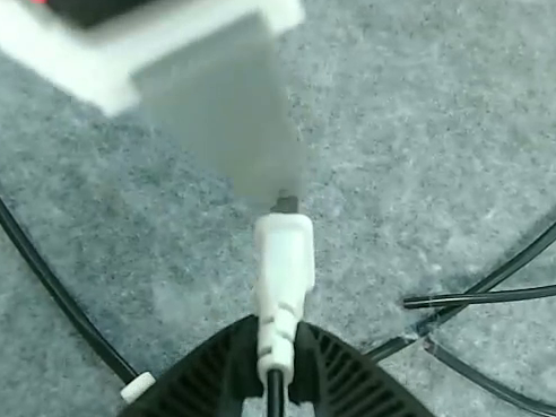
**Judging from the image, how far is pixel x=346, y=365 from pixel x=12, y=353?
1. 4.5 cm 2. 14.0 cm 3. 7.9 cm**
2. 14.0 cm

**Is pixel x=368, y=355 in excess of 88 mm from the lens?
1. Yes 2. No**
1. Yes

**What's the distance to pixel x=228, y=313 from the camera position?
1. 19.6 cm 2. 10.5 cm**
1. 19.6 cm

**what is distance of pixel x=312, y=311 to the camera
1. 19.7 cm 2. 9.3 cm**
1. 19.7 cm

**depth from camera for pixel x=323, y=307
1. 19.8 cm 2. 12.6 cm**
1. 19.8 cm

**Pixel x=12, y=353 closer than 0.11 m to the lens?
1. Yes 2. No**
2. No

